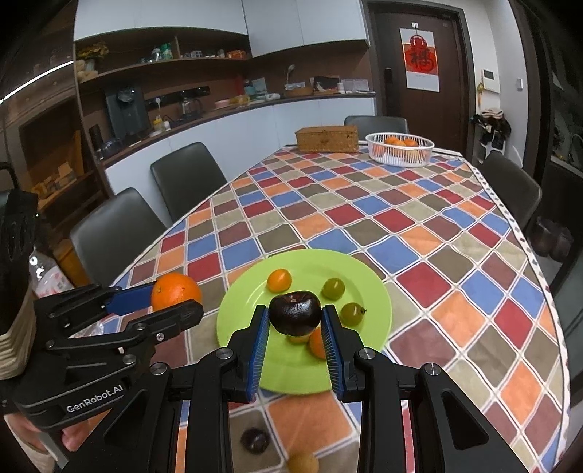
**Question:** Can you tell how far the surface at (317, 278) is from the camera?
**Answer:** ~31.9 cm

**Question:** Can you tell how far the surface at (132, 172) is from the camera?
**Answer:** ~78.1 cm

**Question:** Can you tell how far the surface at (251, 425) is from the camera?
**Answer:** ~17.5 cm

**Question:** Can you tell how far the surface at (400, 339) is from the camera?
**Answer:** ~22.9 cm

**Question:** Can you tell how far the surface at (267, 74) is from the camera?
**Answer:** ~173.4 cm

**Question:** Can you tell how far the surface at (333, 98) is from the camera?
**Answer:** ~151.8 cm

